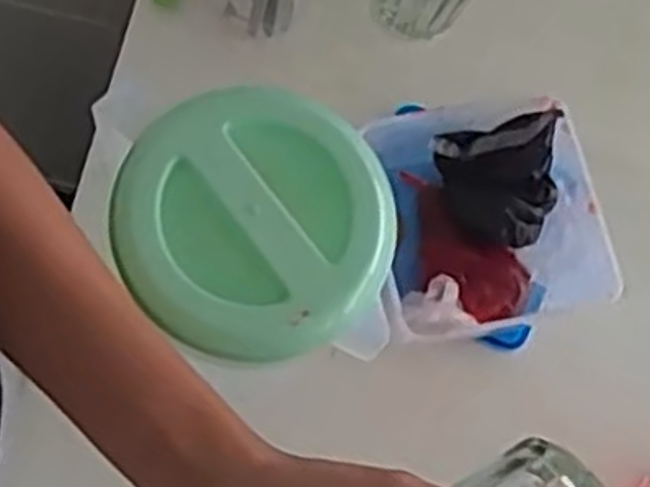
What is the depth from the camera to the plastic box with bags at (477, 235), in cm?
64.4
